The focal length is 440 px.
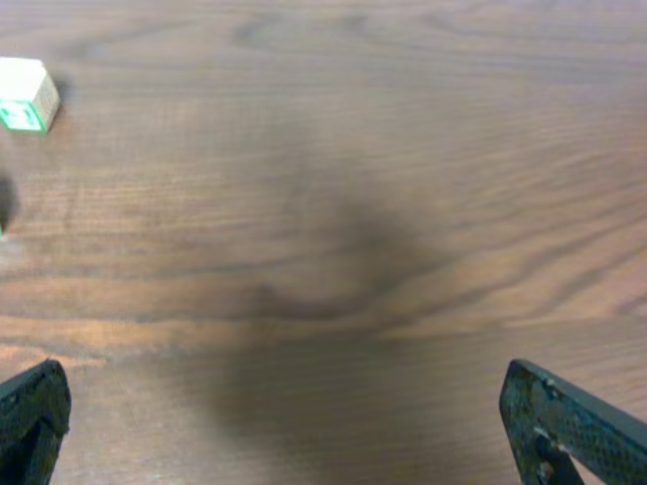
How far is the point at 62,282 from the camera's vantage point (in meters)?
0.229

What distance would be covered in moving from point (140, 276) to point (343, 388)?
0.412ft

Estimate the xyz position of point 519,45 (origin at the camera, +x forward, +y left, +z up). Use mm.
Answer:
(390, -166, 169)

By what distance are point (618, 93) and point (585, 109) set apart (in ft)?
0.130

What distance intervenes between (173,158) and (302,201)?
0.300 ft

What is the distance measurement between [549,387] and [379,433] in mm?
145

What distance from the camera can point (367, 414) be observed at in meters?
0.218

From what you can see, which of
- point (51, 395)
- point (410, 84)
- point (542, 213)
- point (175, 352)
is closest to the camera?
point (51, 395)

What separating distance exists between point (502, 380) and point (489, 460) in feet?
0.131

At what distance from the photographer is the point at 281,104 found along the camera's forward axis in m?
0.320

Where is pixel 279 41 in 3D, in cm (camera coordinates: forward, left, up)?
(35.8, 3.7, 16.7)

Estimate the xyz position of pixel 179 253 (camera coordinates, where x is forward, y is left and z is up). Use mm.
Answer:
(247, 84, -7)

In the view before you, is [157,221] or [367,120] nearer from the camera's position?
[157,221]

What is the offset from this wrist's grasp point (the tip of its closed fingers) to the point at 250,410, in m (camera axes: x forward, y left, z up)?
(0.116, 0.026, -0.047)

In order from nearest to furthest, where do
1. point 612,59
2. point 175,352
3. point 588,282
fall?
1. point 175,352
2. point 588,282
3. point 612,59

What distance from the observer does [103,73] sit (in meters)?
0.313

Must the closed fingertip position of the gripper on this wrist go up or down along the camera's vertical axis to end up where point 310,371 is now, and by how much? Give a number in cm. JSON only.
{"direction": "down", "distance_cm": 3.1}

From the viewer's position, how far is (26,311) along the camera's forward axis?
0.218 m

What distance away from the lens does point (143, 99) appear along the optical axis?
305 millimetres

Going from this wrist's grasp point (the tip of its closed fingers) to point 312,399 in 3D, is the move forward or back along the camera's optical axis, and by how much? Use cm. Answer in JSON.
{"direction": "forward", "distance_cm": 12.3}

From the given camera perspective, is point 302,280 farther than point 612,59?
No

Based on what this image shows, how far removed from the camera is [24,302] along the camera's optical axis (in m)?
0.220

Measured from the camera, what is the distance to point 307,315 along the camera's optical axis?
23.9cm

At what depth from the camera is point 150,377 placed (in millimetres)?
211

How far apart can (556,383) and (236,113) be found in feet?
0.901

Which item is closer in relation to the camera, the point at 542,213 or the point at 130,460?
the point at 130,460

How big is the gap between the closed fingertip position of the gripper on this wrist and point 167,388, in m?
0.139
